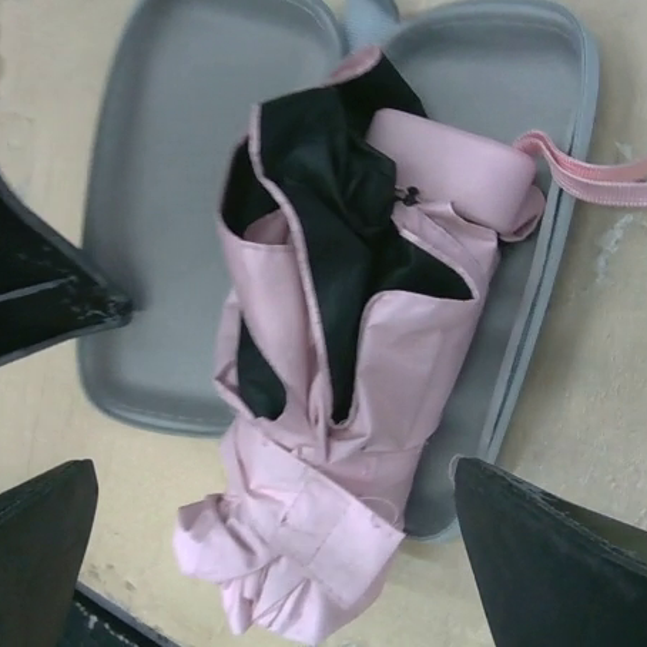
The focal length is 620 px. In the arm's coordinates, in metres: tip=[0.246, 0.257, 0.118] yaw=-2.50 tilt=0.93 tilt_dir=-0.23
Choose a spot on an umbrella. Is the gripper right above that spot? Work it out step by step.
Umbrella: pixel (376, 201)
Spot straight below the gripper: (367, 428)
Gap right in the picture: about 0.000 m
Gap up in the picture: about 0.065 m
Picture right, in the arm's axes = (cos(yaw), sin(yaw)) = (cos(-2.50), sin(-2.50)) = (-0.801, -0.598)
Picture up, in the arm's axes = (-sin(yaw), cos(yaw)) = (0.598, -0.801)
Move = gap right * picture right + gap up * picture up = 0.000 * (-0.801, -0.598) + 0.065 * (0.598, -0.801) = (0.039, -0.052) m
Goal = tip + move = (0.246, 0.257) + (0.039, -0.052) = (0.285, 0.205) m
Distance to move = sqrt(0.039^2 + (-0.052)^2) = 0.065 m
Lined up (within 0.02 m)? 0.065 >= 0.02, so no
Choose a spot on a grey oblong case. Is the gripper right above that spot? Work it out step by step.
Grey oblong case: pixel (237, 40)
Spot straight below the gripper: (367, 428)
Gap right in the picture: about -0.080 m
Gap up in the picture: about 0.136 m
Picture right, in the arm's axes = (cos(yaw), sin(yaw)) = (cos(-2.50), sin(-2.50)) = (-0.801, -0.598)
Picture up, in the arm's axes = (-sin(yaw), cos(yaw)) = (0.598, -0.801)
Move = gap right * picture right + gap up * picture up = -0.080 * (-0.801, -0.598) + 0.136 * (0.598, -0.801) = (0.145, -0.061) m
Goal = tip + move = (0.246, 0.257) + (0.145, -0.061) = (0.391, 0.196) m
Distance to move = sqrt(0.145^2 + (-0.061)^2) = 0.157 m
Lined up (within 0.02 m)? 0.157 >= 0.02, so no
